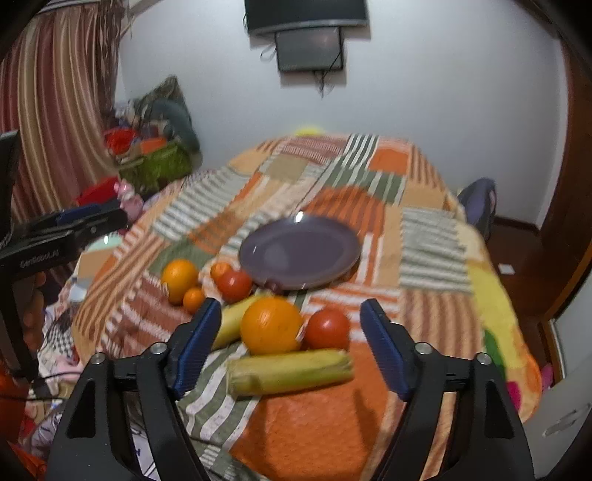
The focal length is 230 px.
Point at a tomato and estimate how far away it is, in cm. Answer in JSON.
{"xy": [328, 328], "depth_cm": 21.3}
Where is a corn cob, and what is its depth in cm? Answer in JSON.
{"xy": [290, 372], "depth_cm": 17.1}
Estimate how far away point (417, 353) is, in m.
0.07
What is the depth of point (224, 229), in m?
0.45
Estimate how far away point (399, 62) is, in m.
0.91
